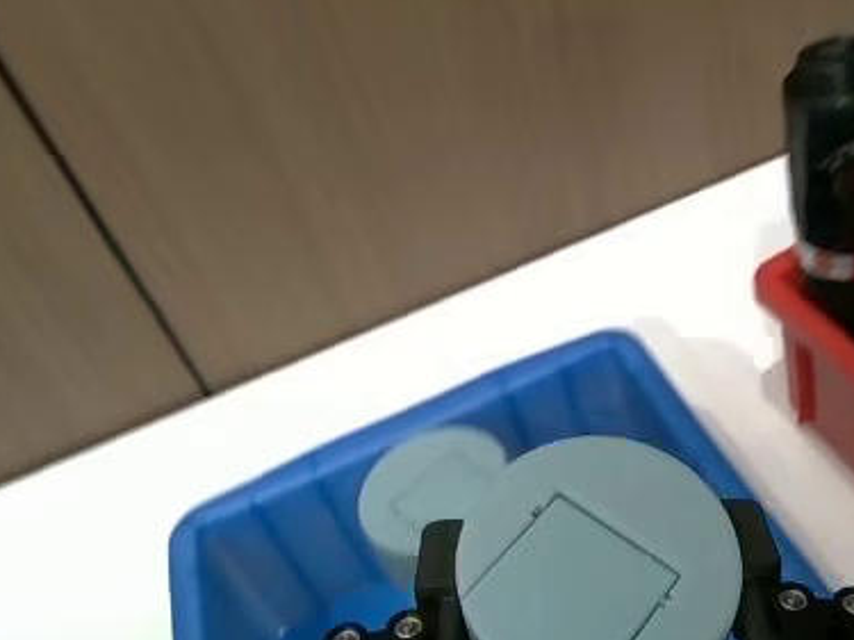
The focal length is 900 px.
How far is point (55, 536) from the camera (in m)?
0.42
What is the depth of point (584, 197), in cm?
49.9
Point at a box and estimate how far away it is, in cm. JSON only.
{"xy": [247, 552], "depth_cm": 31.1}
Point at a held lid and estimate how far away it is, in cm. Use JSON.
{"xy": [579, 579], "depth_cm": 15.8}
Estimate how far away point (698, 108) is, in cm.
50.2
